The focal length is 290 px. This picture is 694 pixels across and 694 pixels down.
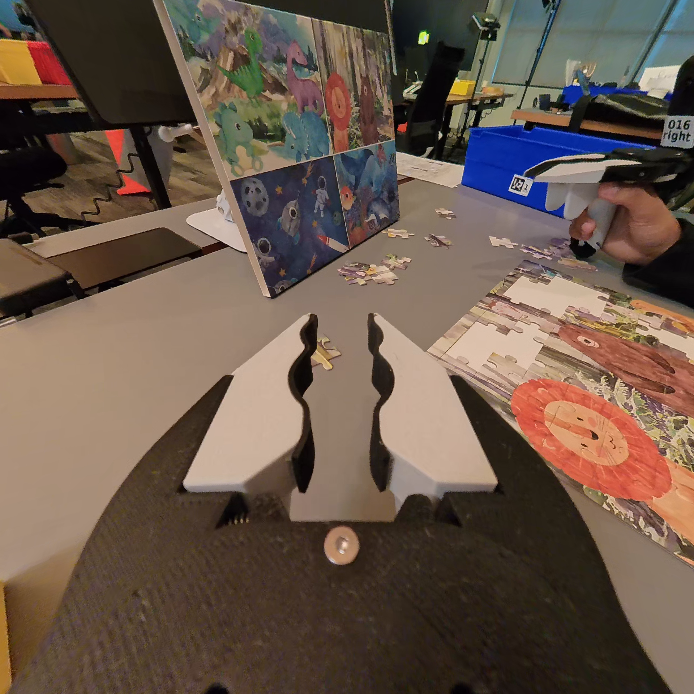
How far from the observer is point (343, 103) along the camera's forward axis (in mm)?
335

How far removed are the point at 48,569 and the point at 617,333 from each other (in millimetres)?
466

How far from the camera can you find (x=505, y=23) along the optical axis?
15.642 feet

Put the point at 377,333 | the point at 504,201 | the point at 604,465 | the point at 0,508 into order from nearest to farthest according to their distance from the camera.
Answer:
the point at 377,333, the point at 0,508, the point at 604,465, the point at 504,201

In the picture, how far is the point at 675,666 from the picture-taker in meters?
0.128

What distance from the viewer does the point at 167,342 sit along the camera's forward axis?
0.254 meters

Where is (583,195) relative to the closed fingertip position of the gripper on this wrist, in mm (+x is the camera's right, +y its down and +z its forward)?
(275, -162, 185)

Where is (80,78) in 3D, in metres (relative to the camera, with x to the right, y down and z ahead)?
(-0.172, -0.173, 0.188)

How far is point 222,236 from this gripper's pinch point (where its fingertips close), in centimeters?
33.3

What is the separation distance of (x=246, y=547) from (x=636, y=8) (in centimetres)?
729.3

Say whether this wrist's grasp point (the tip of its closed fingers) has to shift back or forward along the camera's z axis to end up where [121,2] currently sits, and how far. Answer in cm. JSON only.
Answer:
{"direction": "forward", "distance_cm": 4.4}

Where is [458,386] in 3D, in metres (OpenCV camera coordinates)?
(0.035, 0.012, 0.091)

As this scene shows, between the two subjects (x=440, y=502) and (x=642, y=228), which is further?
(x=642, y=228)

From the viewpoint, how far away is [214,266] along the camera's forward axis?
35.0cm

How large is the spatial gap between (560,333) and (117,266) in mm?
490

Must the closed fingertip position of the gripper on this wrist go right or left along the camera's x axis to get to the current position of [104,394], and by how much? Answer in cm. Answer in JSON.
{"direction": "left", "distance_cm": 17.7}

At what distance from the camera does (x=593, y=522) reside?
169mm

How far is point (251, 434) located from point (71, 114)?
6.026 ft

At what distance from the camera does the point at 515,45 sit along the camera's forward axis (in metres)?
4.765

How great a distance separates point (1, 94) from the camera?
2.995 feet

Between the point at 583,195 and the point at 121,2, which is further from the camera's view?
the point at 583,195

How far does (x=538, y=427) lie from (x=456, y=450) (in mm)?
185

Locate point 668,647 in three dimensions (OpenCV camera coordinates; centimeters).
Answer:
(14.6, 13.7, 13.2)

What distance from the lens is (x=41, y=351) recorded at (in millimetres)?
238

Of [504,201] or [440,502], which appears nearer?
[440,502]

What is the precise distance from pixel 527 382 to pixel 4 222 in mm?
2359

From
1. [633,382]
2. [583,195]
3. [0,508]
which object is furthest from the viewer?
[583,195]
